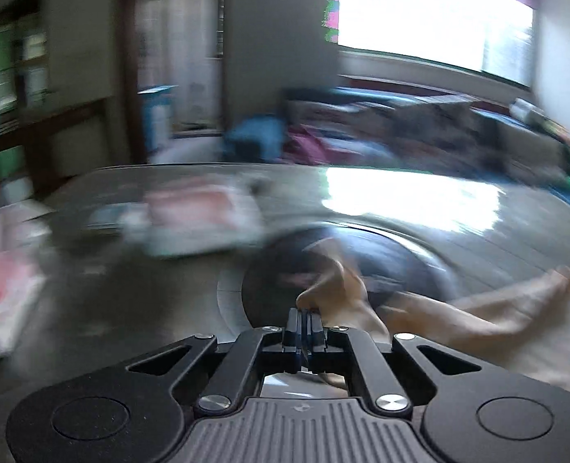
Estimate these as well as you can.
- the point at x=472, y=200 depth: 424 mm
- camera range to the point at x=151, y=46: 2491 mm
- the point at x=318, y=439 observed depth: 50 mm
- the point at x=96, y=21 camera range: 1461 mm
